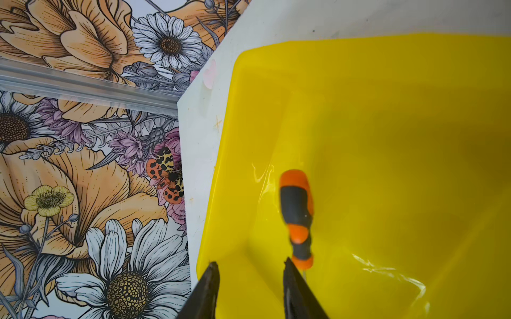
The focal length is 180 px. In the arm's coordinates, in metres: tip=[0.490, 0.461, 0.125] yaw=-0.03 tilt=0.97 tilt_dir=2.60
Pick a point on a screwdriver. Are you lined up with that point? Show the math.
Screwdriver: at (297, 205)
Going straight down, the gripper lands at: (342, 223)
Gap right in the image ≈ -0.010 m
Gap up in the image ≈ 0.022 m
Image right, in the arm's axes = (cos(yaw), sin(yaw)) = (cos(-0.03), sin(-0.03)) = (1.000, -0.030)
Image up, in the arm's axes = (-sin(yaw), cos(yaw)) = (0.030, 1.000)
Move = gap right * image right + gap up * image up = -0.010 * (1.000, -0.030) + 0.022 * (0.030, 1.000) = (-0.009, 0.022) m
Goal = tip + move = (0.490, 0.461) + (-0.009, 0.022) = (0.481, 0.483) m
Length of the move = sqrt((-0.009)^2 + 0.022^2) = 0.024 m
Lined up (within 0.02 m)? 0.024 >= 0.02, so no
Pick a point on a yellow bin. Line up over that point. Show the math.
Yellow bin: at (386, 114)
Going straight down, the gripper lands at: (342, 223)
Gap right in the image ≈ 0.030 m
Gap up in the image ≈ 0.084 m
Image right, in the arm's axes = (cos(yaw), sin(yaw)) = (cos(-0.03), sin(-0.03)) = (1.000, -0.030)
Image up, in the arm's axes = (-sin(yaw), cos(yaw)) = (0.030, 1.000)
Move = gap right * image right + gap up * image up = 0.030 * (1.000, -0.030) + 0.084 * (0.030, 1.000) = (0.033, 0.083) m
Goal = tip + move = (0.490, 0.461) + (0.033, 0.083) = (0.523, 0.544) m
Length of the move = sqrt(0.033^2 + 0.083^2) = 0.089 m
Lined up before moving (within 0.02 m)? 0.089 >= 0.02, so no
